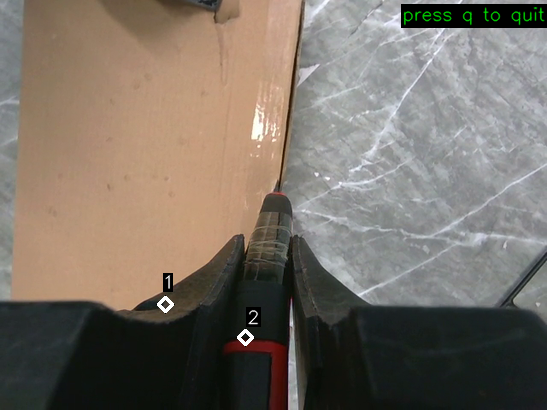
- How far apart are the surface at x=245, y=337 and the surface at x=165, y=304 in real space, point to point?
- 29 millimeters
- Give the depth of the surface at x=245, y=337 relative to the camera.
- 96 millimeters
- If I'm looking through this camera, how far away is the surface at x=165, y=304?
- 77 millimeters
